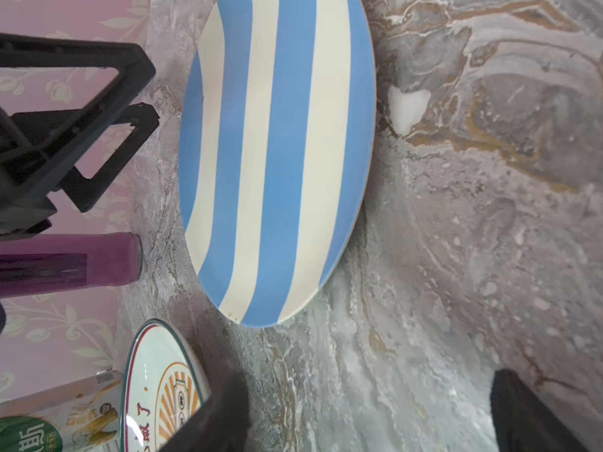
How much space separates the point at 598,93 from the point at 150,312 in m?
0.391

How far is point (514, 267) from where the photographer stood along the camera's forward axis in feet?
0.301

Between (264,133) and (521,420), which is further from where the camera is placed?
(264,133)

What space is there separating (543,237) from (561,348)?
30 millimetres

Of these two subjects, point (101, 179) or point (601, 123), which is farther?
point (101, 179)

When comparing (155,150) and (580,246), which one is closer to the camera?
(580,246)

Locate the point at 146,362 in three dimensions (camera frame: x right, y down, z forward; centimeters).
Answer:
(-12.9, 10.9, 32.4)

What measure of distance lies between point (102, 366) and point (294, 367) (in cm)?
48.8

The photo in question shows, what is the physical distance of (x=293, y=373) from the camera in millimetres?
184

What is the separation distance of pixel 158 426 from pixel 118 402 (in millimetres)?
96

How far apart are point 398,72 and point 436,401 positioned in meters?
0.120

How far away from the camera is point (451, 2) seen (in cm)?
10.7

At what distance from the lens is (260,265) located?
0.663ft

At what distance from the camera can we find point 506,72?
92 millimetres

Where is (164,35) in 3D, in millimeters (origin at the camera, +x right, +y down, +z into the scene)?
(-134, -182, 353)

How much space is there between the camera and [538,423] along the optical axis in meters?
0.066

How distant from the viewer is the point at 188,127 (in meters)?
0.278

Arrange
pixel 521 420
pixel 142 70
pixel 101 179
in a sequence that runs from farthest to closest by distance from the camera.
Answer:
pixel 101 179, pixel 142 70, pixel 521 420

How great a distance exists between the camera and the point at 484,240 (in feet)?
0.326

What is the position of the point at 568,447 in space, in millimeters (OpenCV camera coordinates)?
(54, 42, 59)

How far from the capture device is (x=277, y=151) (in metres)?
0.189

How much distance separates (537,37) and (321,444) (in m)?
0.183

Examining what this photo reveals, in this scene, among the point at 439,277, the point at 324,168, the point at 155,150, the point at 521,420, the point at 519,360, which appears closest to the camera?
the point at 521,420
